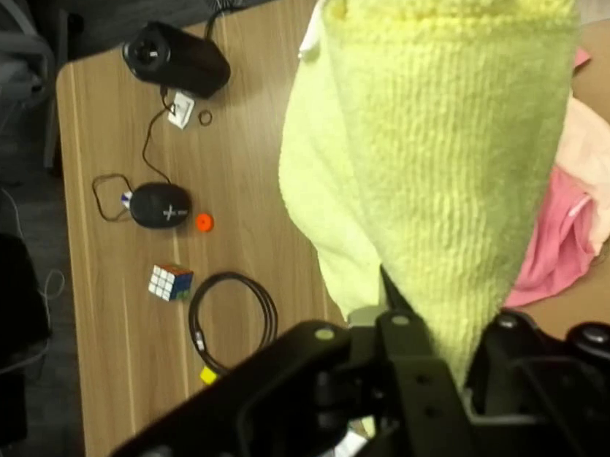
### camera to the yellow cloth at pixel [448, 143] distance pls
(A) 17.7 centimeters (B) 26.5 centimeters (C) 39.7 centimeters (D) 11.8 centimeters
(D) 11.8 centimeters

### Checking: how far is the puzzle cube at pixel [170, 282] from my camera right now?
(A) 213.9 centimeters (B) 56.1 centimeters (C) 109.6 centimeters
(C) 109.6 centimeters

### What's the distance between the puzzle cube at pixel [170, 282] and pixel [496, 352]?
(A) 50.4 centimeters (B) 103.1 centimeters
(B) 103.1 centimeters

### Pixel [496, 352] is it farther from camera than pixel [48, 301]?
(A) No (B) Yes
(A) No

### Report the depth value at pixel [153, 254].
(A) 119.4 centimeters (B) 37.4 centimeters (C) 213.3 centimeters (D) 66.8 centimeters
(A) 119.4 centimeters

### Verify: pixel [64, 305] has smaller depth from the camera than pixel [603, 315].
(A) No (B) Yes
(A) No

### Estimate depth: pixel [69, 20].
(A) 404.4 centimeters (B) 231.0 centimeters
(B) 231.0 centimeters

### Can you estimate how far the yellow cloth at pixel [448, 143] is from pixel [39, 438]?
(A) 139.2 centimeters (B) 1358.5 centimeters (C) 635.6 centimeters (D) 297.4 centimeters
(D) 297.4 centimeters

